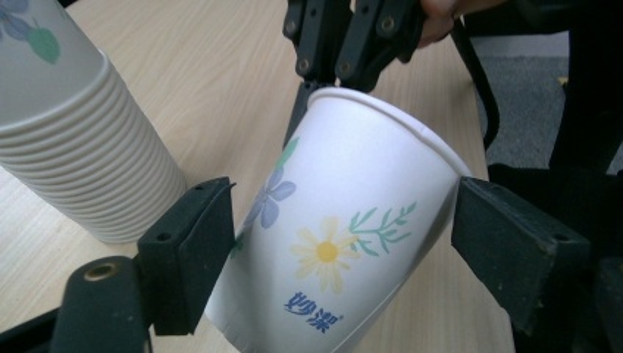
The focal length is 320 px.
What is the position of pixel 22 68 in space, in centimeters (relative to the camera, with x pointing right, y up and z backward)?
(-11.7, 4.4, -12.8)

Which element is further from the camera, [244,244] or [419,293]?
[419,293]

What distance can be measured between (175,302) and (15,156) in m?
0.140

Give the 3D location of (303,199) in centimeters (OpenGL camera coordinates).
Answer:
(-0.2, -0.6, -8.4)

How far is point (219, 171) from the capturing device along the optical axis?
245mm

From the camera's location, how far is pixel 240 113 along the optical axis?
0.289m

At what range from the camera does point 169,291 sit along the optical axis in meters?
0.067

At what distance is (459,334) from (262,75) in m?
0.277

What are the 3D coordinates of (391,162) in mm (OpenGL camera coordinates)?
(20, 4, -80)

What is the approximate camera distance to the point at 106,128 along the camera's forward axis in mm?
162

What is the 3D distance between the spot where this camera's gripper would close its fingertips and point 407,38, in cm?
7.1

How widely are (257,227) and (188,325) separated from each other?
29mm

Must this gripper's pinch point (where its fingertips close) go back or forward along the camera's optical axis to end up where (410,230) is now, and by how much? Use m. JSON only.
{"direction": "back", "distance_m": 0.031}

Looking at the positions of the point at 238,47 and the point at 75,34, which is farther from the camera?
the point at 238,47

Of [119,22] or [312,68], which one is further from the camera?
[119,22]

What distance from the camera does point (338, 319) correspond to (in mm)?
82

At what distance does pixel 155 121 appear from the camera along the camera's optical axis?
29.3 cm

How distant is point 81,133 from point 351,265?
147mm

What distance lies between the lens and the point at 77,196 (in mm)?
172

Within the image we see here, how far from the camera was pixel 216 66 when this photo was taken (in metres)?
0.345

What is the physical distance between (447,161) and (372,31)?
6.8 cm

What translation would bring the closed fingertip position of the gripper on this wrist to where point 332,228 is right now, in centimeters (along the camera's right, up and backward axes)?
(-0.4, -0.6, 3.3)

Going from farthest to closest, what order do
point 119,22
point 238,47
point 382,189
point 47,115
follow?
point 119,22 > point 238,47 > point 47,115 > point 382,189

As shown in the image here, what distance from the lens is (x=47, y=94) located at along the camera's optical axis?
13.7 cm

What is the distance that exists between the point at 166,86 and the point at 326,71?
243mm

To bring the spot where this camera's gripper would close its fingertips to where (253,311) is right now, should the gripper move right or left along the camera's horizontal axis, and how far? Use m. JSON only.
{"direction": "left", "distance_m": 0.025}

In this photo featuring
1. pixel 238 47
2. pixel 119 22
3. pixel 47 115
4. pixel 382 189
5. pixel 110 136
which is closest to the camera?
pixel 382 189
